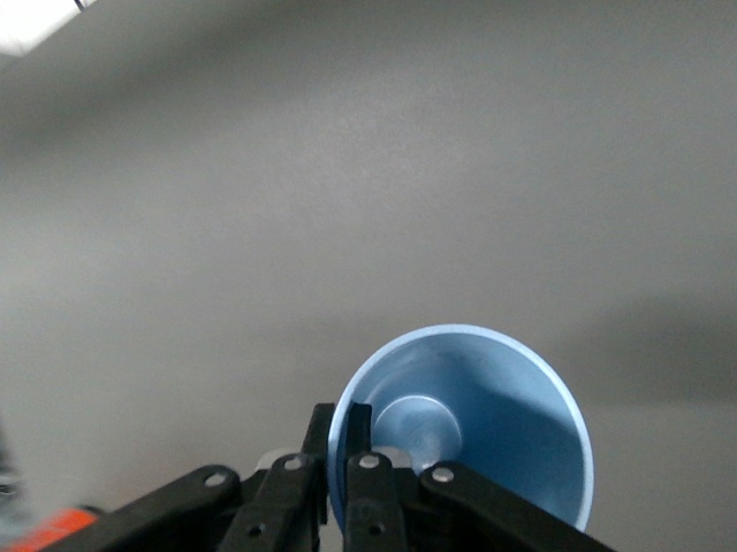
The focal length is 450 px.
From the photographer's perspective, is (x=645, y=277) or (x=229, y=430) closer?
(x=645, y=277)

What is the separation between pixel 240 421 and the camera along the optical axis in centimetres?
58.5

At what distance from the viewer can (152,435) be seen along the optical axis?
2.209ft

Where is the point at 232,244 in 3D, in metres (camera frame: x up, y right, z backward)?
(0.043, -0.165, -0.525)

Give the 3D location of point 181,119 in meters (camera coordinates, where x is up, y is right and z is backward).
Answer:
(0.189, -0.223, -0.518)

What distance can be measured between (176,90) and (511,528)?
1.843 ft

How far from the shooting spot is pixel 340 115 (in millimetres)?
433

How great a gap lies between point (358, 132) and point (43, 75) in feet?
1.601

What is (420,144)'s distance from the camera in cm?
40.6

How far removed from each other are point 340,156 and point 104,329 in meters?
0.477

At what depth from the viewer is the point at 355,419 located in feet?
0.486

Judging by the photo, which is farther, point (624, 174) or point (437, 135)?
point (437, 135)

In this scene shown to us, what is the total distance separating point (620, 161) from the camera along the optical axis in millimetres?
343

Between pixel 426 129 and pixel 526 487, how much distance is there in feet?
1.034

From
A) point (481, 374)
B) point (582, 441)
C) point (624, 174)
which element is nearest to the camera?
point (582, 441)

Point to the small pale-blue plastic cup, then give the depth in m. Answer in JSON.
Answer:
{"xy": [468, 432], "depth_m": 0.212}

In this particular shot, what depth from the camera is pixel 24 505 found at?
0.900 metres

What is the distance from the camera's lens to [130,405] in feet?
2.229
